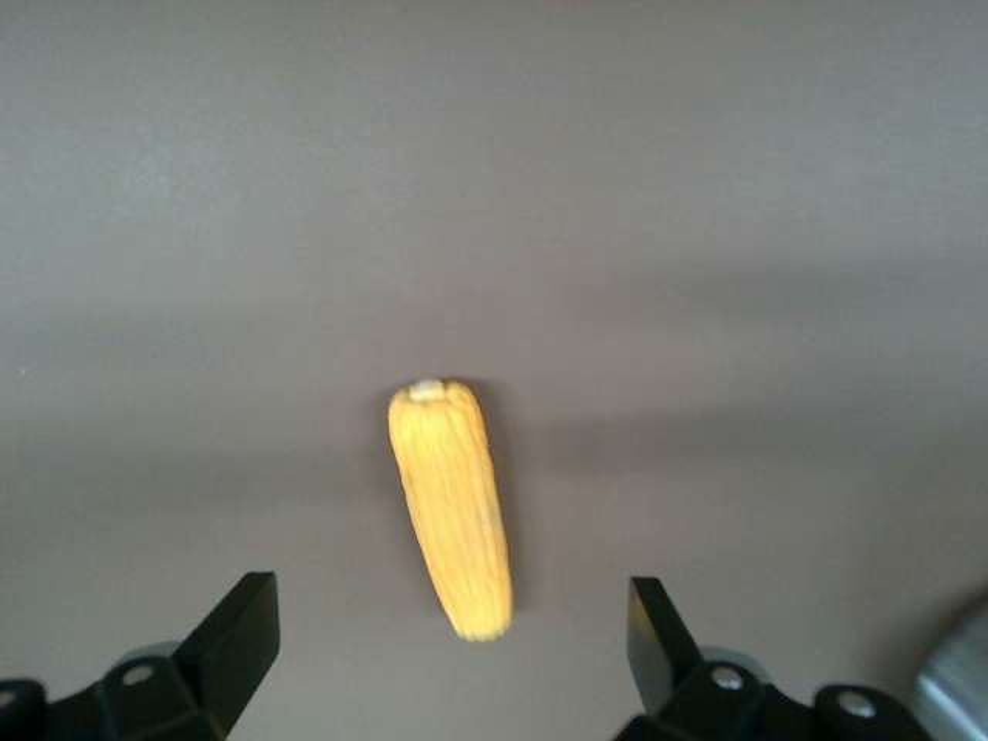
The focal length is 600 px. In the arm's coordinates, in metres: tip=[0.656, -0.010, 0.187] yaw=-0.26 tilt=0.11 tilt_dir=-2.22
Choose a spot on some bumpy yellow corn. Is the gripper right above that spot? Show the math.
Bumpy yellow corn: pixel (434, 416)
Going straight down, the gripper lands at: (489, 405)
Error right in the picture ~ -0.026 m
Error up in the picture ~ 0.005 m
Picture right, in the arm's axes = (cos(yaw), sin(yaw)) = (cos(-0.26), sin(-0.26)) = (0.966, -0.257)
Picture up, in the arm's axes = (-sin(yaw), cos(yaw)) = (0.257, 0.966)
Move = error right * picture right + error up * picture up = -0.026 * (0.966, -0.257) + 0.005 * (0.257, 0.966) = (-0.024, 0.012) m
Goal = tip + move = (0.656, -0.010) + (-0.024, 0.012) = (0.632, 0.002) m
Distance to move = sqrt((-0.024)**2 + 0.012**2) = 0.027 m
Lined up (within 0.02 m)? 0.027 >= 0.02, so no
